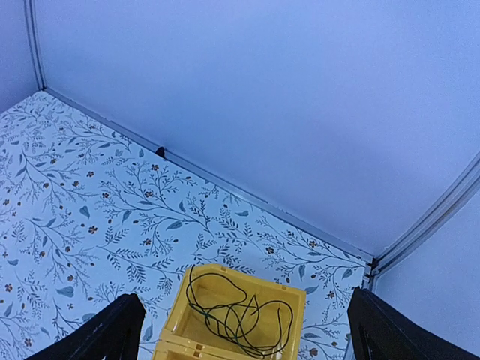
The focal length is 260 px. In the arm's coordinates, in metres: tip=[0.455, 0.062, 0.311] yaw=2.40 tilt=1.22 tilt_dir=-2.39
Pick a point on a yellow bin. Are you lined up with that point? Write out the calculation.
Yellow bin: at (275, 325)
Spot straight below the gripper: (205, 352)
Gap right in the image ≈ 0.112 m
Gap up in the image ≈ 0.051 m
Image right, in the arm's axes = (cos(yaw), sin(yaw)) = (cos(2.40), sin(2.40)) = (-0.737, 0.675)
Image up, in the arm's axes = (-sin(yaw), cos(yaw)) = (-0.675, -0.737)
Move = gap right · image right + gap up · image up = 0.112 · (-0.737, 0.675) + 0.051 · (-0.675, -0.737) = (-0.117, 0.038) m
New position = tip + move = (0.455, 0.062) + (-0.117, 0.038) = (0.338, 0.100) m
Length of the move = √((-0.117)² + 0.038²) = 0.123 m
Lined up (within 0.02 m)? 0.123 ≥ 0.02, so no
